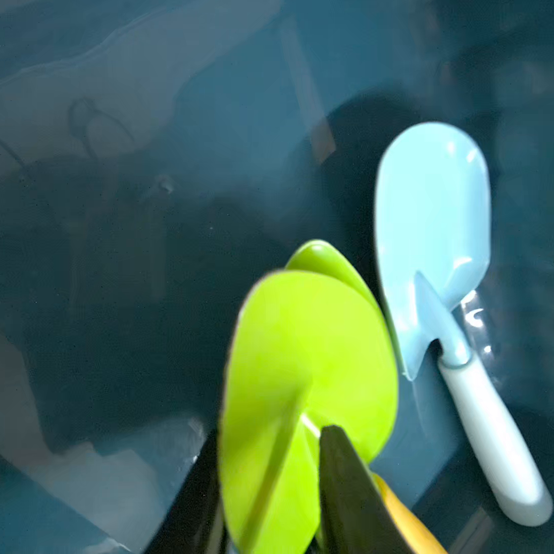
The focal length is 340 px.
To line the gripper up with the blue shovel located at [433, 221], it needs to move 58 mm to the right.
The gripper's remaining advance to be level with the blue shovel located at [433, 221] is 53 mm.
